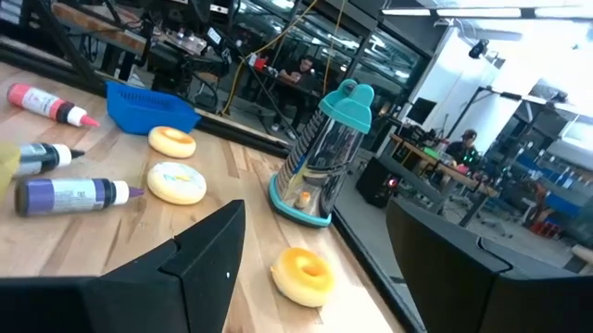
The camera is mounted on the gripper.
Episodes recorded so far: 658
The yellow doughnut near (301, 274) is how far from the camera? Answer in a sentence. The yellow doughnut near (301, 274) sits 0.36 m from the camera.
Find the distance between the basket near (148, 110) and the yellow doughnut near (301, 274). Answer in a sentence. Going straight from the basket near (148, 110) to the yellow doughnut near (301, 274) covers 0.39 m.
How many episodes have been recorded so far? So far, 658 episodes have been recorded.
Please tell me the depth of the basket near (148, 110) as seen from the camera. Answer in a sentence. Seen from the camera, the basket near (148, 110) lies at a depth of 0.53 m.
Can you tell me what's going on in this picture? A dark two-fingered gripper points toward a table with toy-like doughnuts, small bottles, a blue basket and a teal-lidded container, with a busy workshop behind it.
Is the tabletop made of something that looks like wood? Yes, it looks like wood.
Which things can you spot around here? I can see three doughnut-like rings, a few small squeeze bottles, a blue basket, a clear container with a teal lid, and people at workbenches in the background.
